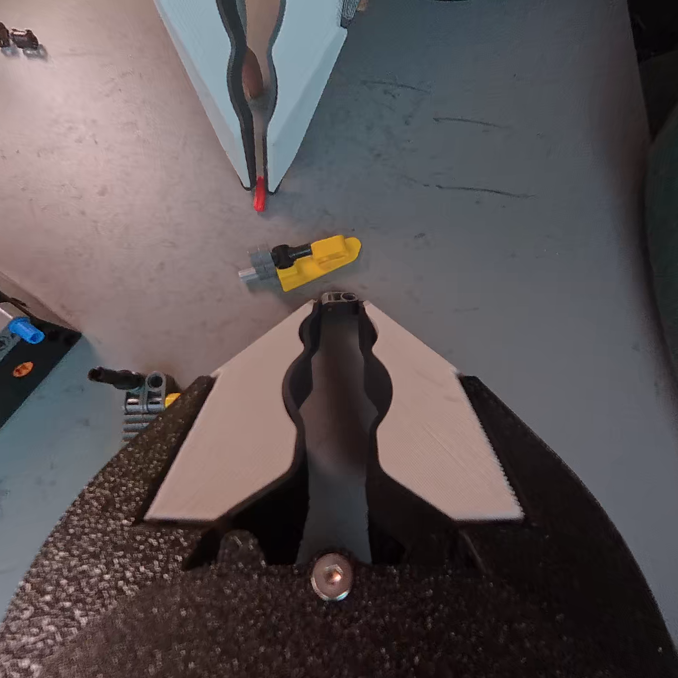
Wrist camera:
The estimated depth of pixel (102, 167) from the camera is 0.170m.
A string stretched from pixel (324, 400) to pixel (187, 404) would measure 0.069m.
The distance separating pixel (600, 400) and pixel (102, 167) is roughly 0.240m.
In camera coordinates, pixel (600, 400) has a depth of 0.149m.
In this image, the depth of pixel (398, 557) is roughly 0.134m.
